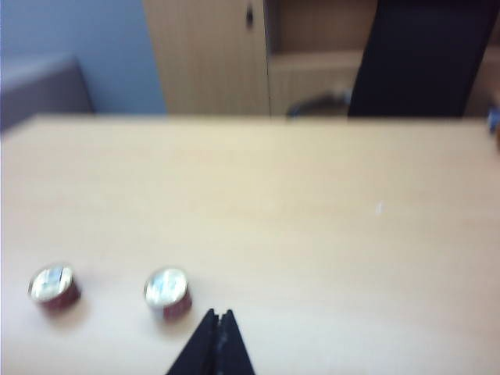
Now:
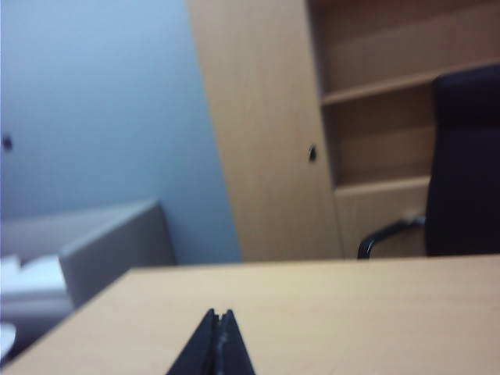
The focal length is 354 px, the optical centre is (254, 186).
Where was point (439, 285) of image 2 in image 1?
[345, 138]
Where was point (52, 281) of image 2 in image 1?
out of view
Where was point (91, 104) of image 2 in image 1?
out of view
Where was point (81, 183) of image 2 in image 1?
out of view
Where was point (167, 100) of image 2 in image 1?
out of view
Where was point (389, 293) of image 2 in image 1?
[299, 143]
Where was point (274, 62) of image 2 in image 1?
out of view
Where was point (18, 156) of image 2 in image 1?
out of view
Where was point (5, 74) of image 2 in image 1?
out of view
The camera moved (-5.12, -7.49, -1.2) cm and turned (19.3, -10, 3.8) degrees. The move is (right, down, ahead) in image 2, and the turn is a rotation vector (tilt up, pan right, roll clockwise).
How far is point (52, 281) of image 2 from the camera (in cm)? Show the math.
In image 1: out of view, so can't triangulate
Depth ≈ 220.1 cm
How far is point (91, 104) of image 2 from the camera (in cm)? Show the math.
In image 1: out of view, so can't triangulate
Depth ≈ 247.9 cm
